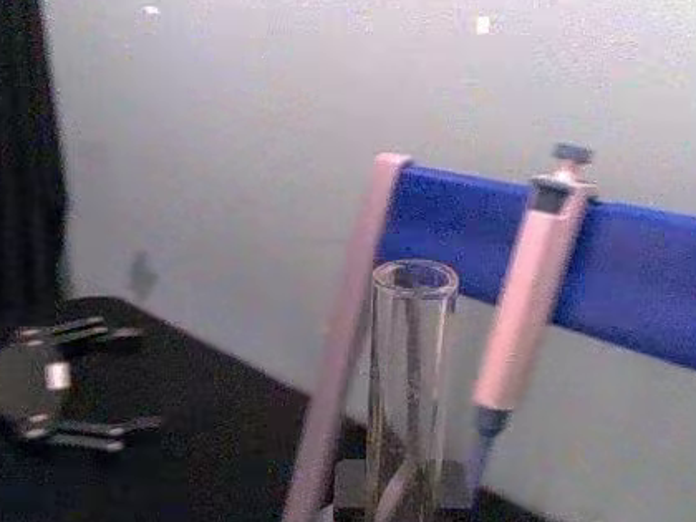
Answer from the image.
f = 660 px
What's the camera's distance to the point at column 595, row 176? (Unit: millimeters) 432 mm
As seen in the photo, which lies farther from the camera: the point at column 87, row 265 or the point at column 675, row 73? The point at column 87, row 265
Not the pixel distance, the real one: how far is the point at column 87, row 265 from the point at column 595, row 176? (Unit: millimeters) 780 mm
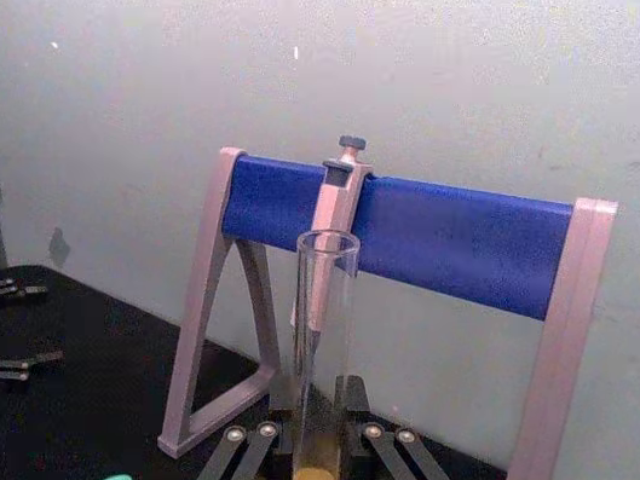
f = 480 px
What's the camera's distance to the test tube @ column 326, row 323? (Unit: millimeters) 127 mm
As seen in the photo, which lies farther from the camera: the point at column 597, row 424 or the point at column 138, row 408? The point at column 138, row 408
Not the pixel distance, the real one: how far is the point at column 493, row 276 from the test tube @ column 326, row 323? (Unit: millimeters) 196 mm
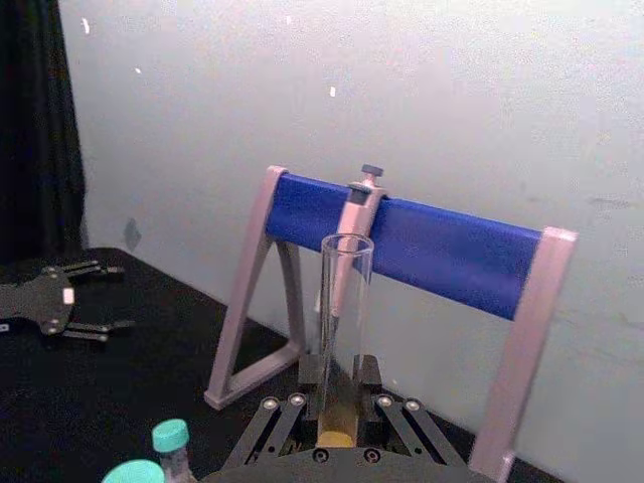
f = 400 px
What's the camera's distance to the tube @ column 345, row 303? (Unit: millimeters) 126 mm
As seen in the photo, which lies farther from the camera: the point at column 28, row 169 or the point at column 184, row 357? The point at column 28, row 169
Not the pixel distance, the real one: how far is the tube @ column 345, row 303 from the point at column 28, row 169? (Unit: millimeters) 1053 mm
